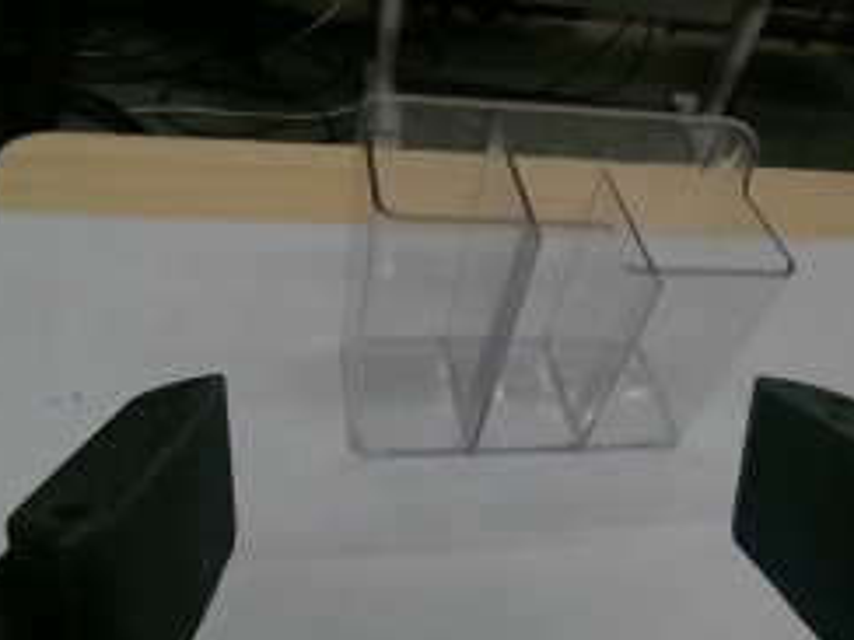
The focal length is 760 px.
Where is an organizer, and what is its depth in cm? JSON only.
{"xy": [575, 264], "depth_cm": 21.9}
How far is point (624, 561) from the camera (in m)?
0.256
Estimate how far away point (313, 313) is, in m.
0.307
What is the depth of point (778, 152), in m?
1.734
